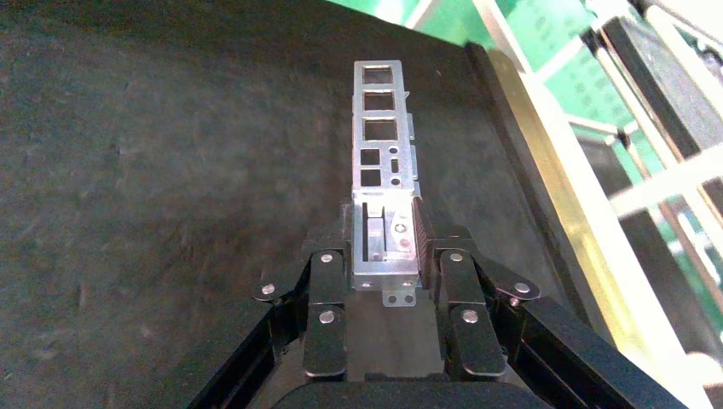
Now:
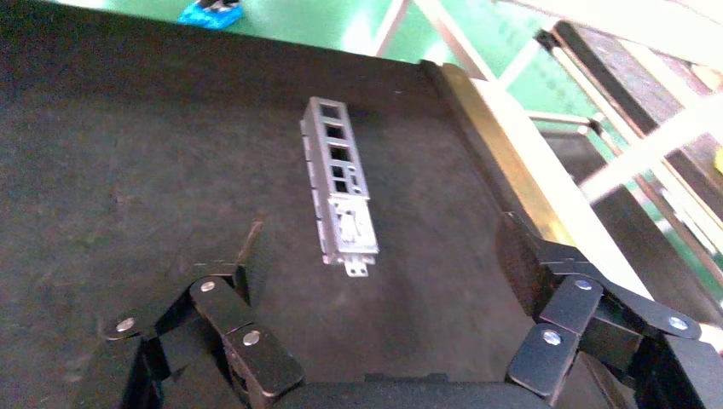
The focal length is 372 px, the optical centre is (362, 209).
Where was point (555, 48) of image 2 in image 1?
[600, 50]
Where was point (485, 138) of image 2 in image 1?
[525, 136]
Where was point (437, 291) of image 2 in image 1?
hidden
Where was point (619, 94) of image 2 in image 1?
[660, 107]
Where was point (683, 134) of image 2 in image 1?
out of view
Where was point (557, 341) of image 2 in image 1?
on the gripper
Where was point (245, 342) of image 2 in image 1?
on the gripper
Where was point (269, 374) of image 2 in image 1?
on the gripper
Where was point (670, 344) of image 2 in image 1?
on the gripper
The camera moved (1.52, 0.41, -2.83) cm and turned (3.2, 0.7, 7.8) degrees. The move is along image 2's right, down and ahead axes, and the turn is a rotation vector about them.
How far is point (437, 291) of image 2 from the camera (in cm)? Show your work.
In image 1: hidden, so can't triangulate
Depth ≈ 28.4 cm
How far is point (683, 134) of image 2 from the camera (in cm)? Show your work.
In image 1: out of view, so can't triangulate
Depth ≈ 48.7 cm
